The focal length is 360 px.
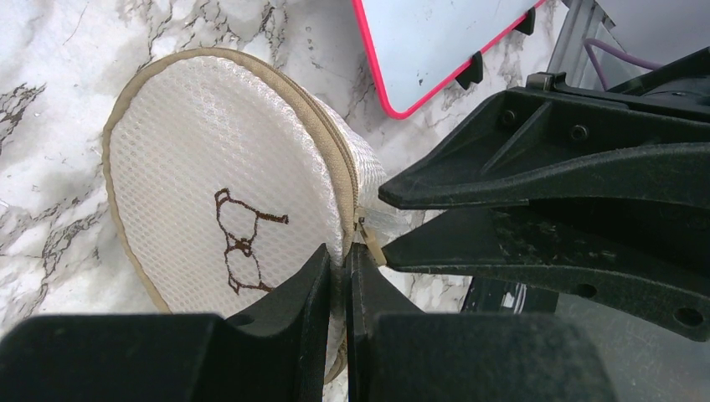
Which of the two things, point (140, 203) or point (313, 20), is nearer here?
point (140, 203)

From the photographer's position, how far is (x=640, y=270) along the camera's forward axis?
0.13 meters

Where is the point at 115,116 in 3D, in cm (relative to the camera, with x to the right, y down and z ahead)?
(-11.6, -4.2, 17.1)

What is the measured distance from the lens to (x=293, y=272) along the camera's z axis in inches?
5.91

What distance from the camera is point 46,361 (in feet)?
0.10

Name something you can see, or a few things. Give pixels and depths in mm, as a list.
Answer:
- dark line drawing (241,245): 159 mm

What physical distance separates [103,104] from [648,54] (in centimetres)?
78.7

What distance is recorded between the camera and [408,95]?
0.31m

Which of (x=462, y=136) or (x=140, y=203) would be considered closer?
(x=462, y=136)

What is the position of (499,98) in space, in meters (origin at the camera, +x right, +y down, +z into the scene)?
(0.062, -0.047, 0.159)

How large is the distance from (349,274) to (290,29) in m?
0.29

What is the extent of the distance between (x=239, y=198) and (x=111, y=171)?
85 millimetres

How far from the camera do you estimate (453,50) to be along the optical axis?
0.35m

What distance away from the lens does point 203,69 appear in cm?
14.2

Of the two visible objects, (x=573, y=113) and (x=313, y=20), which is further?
(x=313, y=20)

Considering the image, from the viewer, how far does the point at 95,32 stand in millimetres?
253

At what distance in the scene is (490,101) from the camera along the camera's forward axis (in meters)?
0.16

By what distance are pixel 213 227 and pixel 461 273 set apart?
110mm
